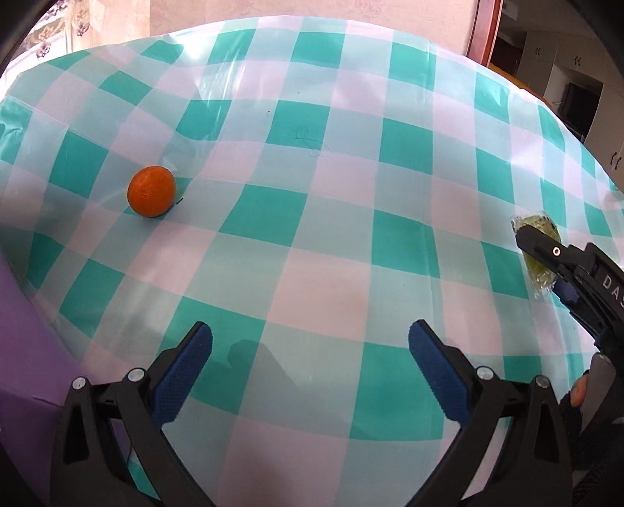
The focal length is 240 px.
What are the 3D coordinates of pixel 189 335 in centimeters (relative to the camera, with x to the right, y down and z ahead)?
(-5.3, 3.4, 9.1)

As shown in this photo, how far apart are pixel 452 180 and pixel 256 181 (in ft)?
0.645

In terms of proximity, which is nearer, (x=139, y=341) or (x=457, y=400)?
(x=457, y=400)

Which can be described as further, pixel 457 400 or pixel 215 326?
pixel 215 326

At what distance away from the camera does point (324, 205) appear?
0.647 ft

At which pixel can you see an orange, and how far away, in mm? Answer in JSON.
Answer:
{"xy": [151, 191], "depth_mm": 155}

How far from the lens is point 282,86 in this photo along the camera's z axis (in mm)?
220

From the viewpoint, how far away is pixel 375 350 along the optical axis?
12.8 cm

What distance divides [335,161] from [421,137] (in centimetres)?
10.1

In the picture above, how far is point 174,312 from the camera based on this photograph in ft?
0.426

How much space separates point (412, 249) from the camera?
0.589ft

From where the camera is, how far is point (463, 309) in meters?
0.148

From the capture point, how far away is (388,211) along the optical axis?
0.201 meters

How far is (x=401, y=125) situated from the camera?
0.216 meters

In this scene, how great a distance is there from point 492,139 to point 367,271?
239 millimetres

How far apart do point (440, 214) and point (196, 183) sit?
0.771 ft

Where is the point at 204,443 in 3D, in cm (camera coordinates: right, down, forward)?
(-5.4, 9.6, 8.6)

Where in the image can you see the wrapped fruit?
(540, 273)

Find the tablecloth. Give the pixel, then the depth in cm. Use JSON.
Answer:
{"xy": [332, 218], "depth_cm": 19.0}

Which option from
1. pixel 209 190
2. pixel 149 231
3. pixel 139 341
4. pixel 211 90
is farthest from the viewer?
pixel 211 90
